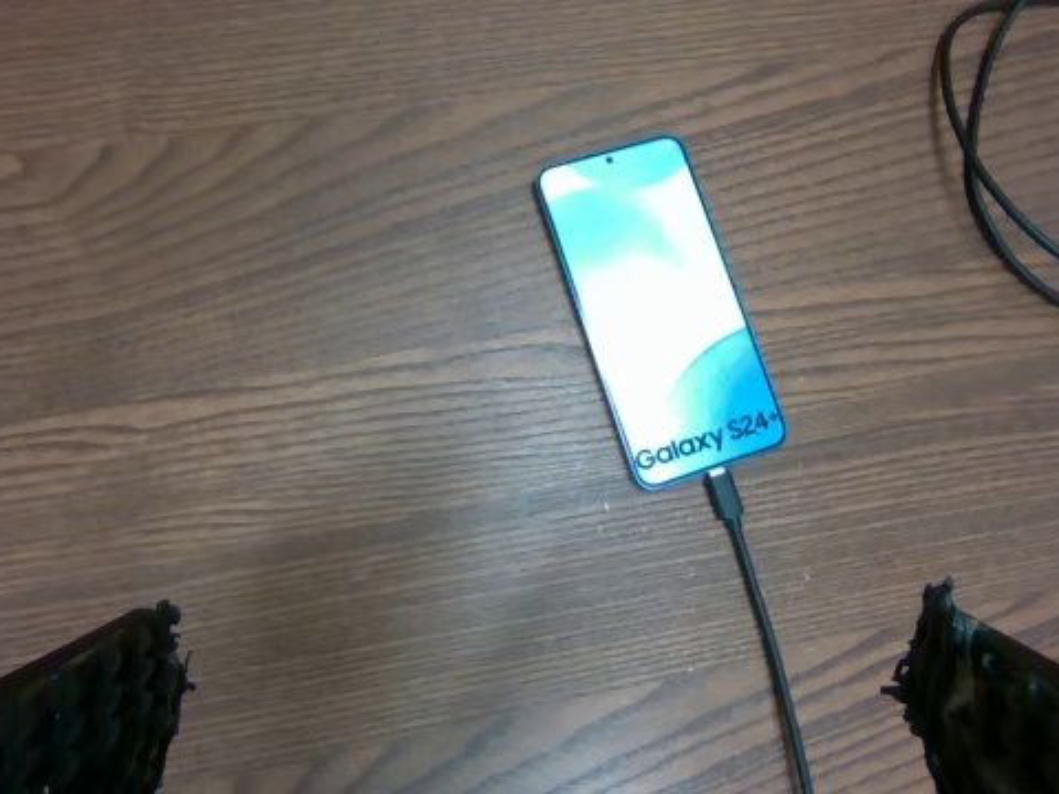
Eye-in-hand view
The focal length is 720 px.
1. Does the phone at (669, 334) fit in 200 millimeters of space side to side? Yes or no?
Yes.
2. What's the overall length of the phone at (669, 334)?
Measured along its longest side, the phone at (669, 334) is about 154 millimeters.
